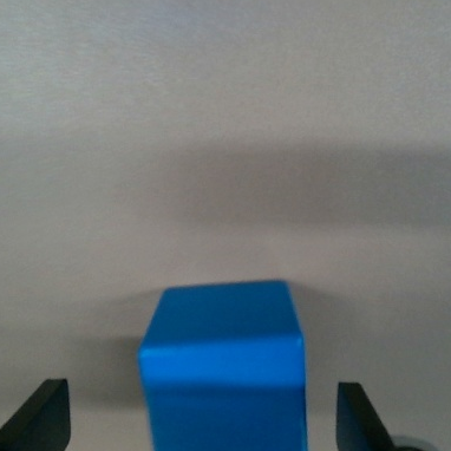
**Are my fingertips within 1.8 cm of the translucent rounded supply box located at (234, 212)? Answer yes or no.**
I can't tell, because I don't see any translucent rounded supply box.

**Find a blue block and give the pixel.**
(226, 391)

